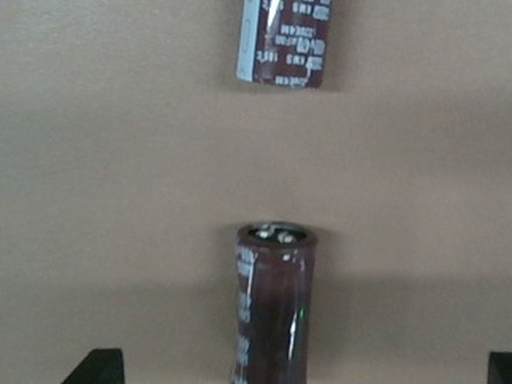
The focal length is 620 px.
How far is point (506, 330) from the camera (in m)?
0.246
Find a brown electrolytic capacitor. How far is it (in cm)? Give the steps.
Pixel: (273, 249)
Edges: (238, 313), (308, 316)
Size in pixels = √((308 - 238)² + (316 - 313)²) = 70 px
True size ≈ 2.5 cm
Distance from the camera = focal length × true size / size in pixels = 620 × 2.5 / 70 = 22.1 cm
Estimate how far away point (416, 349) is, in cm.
24.7
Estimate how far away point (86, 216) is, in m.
0.235
